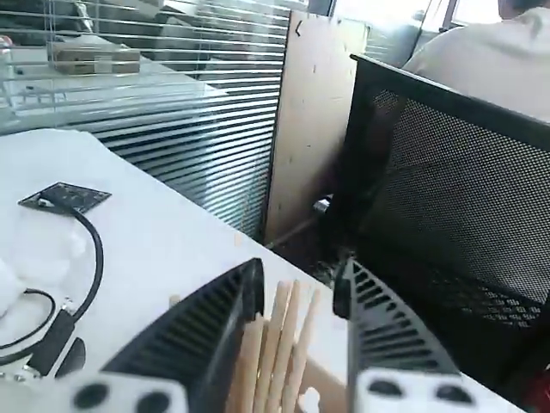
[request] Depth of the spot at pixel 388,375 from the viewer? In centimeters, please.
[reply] 7.8 centimeters
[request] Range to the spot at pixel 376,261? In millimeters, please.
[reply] 785 millimeters
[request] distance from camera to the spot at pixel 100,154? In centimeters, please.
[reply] 56.2 centimeters
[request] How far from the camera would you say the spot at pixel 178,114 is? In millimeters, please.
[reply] 906 millimeters
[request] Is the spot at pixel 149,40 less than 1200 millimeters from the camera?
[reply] yep
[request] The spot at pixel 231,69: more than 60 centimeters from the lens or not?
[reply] yep
